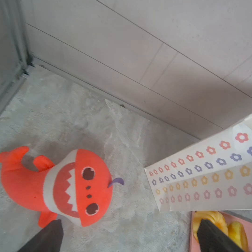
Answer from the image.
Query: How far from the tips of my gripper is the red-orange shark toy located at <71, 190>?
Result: The red-orange shark toy located at <71, 190> is 19.7 cm away.
